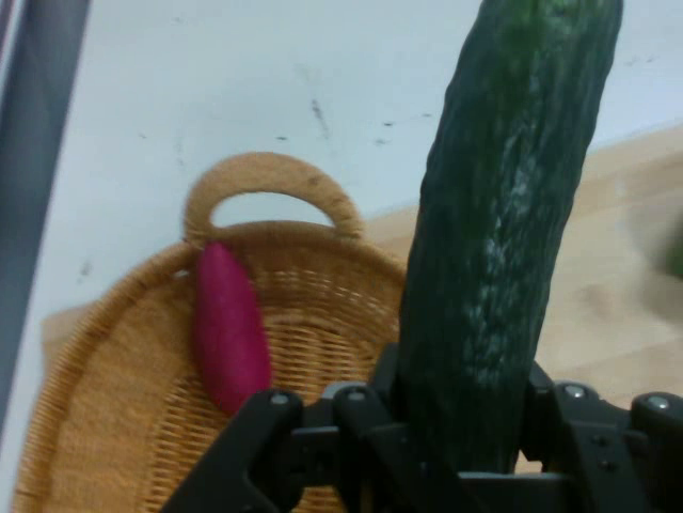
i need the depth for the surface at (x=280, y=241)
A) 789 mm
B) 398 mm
B

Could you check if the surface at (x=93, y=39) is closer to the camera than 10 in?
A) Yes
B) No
B

